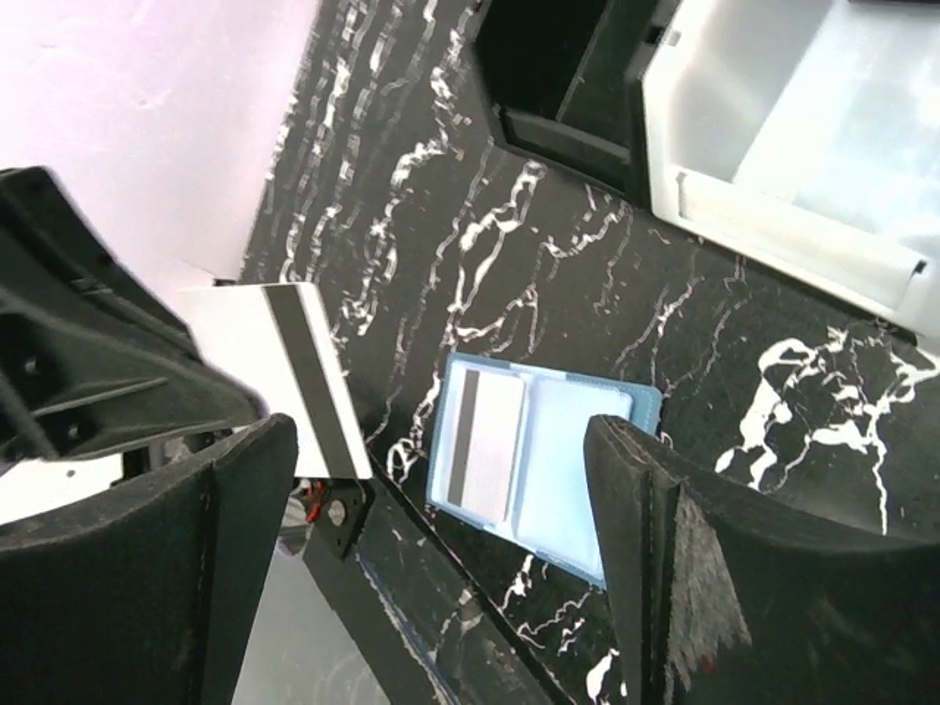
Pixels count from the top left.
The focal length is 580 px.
[INFO] longest extent of the white credit card located at (491, 400): 3.4 in
[INFO] the white credit card located at (491, 400) camera distance: 13.8 in
